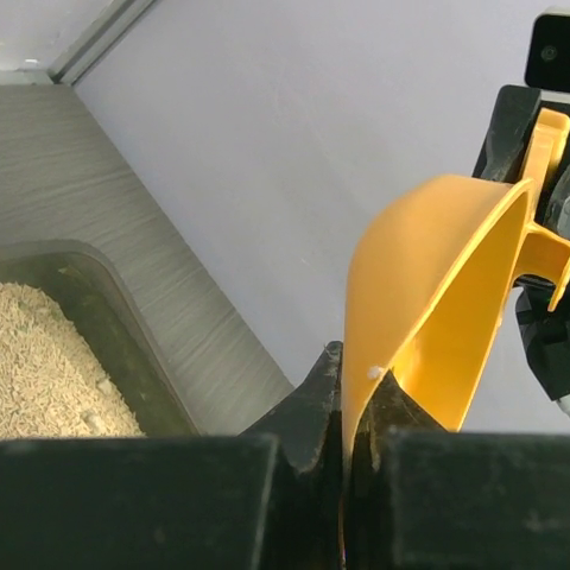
Q: How far across, left or right, is the litter box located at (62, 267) from the jaws? Reply in plain English.
A: Close to 279 millimetres to the left.
Q: In gripper-forward terms, how far away is the litter box from the tips? Reply in plain English.
A: About 246 millimetres along the axis.
